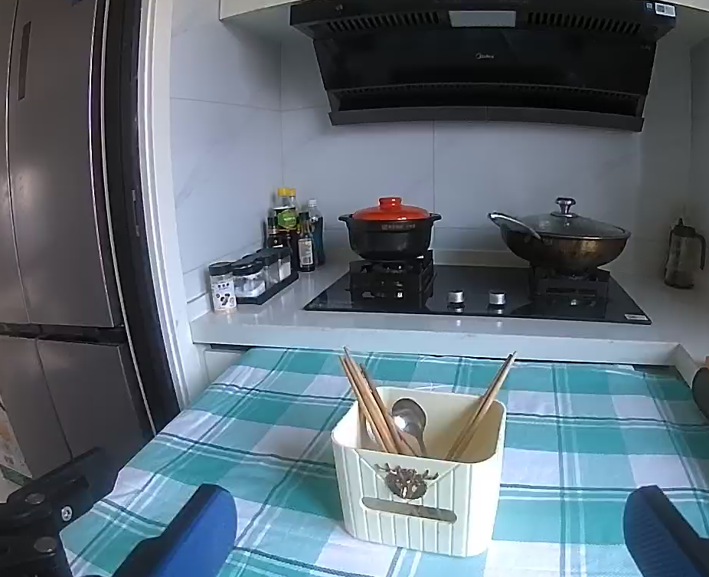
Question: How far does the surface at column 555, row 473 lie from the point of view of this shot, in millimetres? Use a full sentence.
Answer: Looking through the camera, the surface at column 555, row 473 is about 520 millimetres away.

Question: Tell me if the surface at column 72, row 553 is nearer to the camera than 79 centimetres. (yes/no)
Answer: Yes

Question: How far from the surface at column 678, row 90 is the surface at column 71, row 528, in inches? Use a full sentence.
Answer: The vector from the surface at column 71, row 528 to the surface at column 678, row 90 has a length of 66.8 inches.

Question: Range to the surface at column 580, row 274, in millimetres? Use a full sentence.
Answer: The camera sees the surface at column 580, row 274 at a depth of 985 millimetres.

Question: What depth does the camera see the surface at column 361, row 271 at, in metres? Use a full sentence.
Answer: From the lens, the surface at column 361, row 271 is about 1.170 metres away.

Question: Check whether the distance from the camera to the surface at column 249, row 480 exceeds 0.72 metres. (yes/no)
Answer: No

